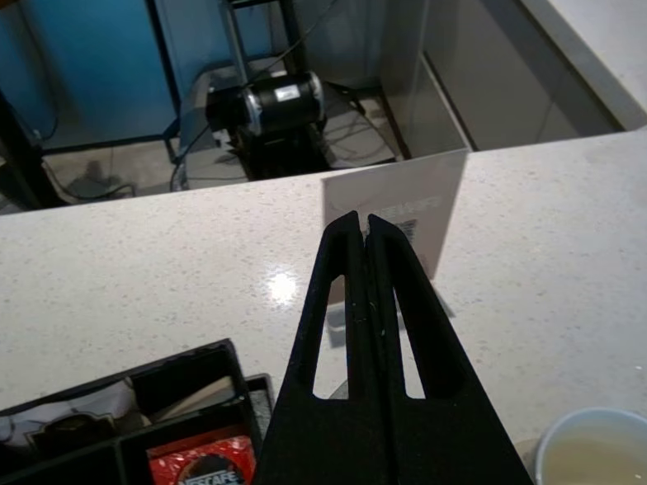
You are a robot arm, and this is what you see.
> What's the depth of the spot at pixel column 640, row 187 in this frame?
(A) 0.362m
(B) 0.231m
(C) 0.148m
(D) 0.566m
D
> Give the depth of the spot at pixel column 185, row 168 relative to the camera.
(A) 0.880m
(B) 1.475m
B
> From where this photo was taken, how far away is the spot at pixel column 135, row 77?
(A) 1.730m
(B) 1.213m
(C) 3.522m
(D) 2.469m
A
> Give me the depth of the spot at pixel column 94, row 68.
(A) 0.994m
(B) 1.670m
B
